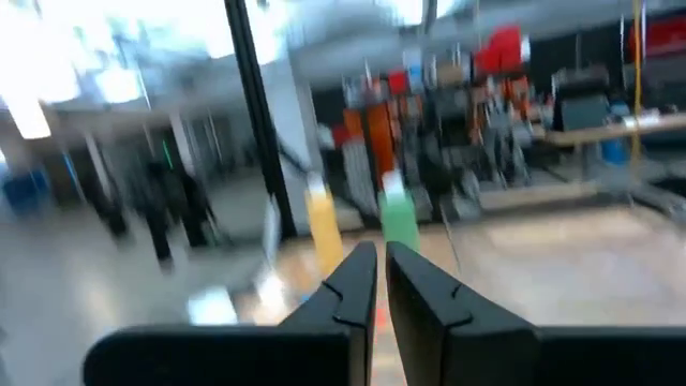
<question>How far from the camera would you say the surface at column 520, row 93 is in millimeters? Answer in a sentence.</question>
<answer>The surface at column 520, row 93 sits 2116 millimeters from the camera.</answer>
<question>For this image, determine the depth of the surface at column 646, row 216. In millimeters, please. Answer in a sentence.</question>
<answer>The surface at column 646, row 216 sits 593 millimeters from the camera.</answer>
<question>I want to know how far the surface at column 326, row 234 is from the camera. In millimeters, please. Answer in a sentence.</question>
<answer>The surface at column 326, row 234 appears at a camera distance of 635 millimeters.</answer>
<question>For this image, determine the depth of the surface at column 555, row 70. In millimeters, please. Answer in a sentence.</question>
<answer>Along the camera's viewing axis, the surface at column 555, row 70 is 4312 millimeters out.</answer>
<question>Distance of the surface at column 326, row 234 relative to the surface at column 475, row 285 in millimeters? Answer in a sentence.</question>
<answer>The straight-line distance between the surface at column 475, row 285 and the surface at column 326, row 234 is 270 millimeters.</answer>
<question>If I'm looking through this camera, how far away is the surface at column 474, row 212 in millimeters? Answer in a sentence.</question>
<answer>The distance from the camera to the surface at column 474, row 212 is 752 millimeters.</answer>
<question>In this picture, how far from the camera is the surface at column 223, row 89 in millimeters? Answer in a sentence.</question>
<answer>From the lens, the surface at column 223, row 89 is about 4593 millimeters away.</answer>
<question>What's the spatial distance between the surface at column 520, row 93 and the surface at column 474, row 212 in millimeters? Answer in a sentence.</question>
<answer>Taking depth into account, the surface at column 520, row 93 and the surface at column 474, row 212 are 1711 millimeters apart.</answer>
